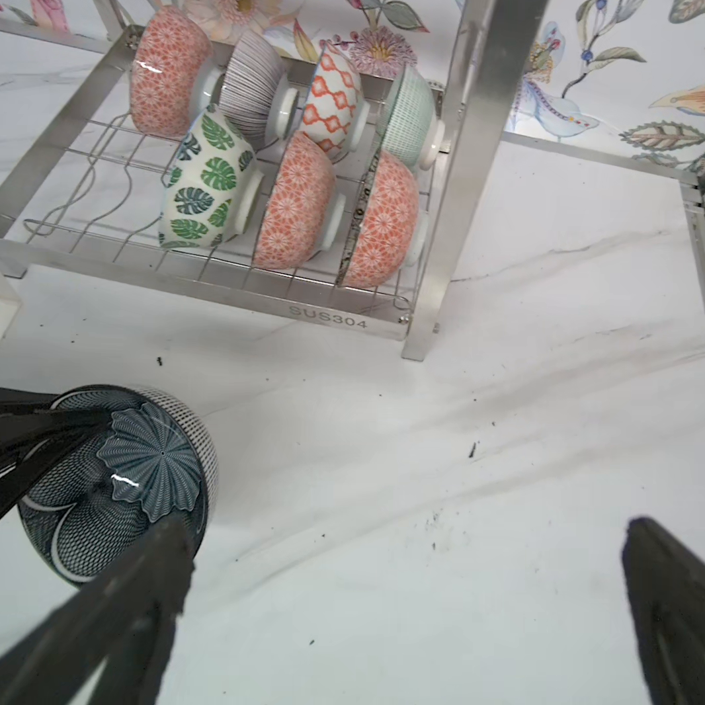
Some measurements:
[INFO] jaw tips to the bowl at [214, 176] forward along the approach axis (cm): 27.9
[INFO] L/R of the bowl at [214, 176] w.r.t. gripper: left
